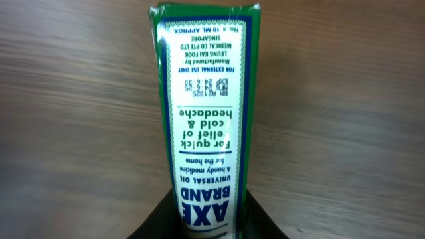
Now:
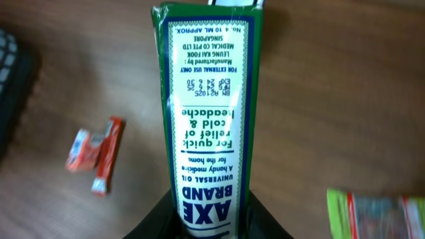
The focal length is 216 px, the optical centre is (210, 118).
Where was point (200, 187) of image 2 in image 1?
moved
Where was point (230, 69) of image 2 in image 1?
moved
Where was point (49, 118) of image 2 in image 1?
out of view
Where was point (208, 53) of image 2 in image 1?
moved
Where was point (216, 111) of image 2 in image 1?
moved
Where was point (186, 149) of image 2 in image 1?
moved
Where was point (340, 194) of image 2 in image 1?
out of view
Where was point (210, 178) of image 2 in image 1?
moved
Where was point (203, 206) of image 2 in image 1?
moved
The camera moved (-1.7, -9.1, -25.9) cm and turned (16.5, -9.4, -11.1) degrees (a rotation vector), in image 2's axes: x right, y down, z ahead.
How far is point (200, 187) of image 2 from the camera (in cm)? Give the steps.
Match in image 1: it moved, so can't triangulate
Depth by eye: about 6.9 cm
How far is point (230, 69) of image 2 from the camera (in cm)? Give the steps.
Match in image 1: it moved, so can't triangulate
Depth by eye: about 6.2 cm
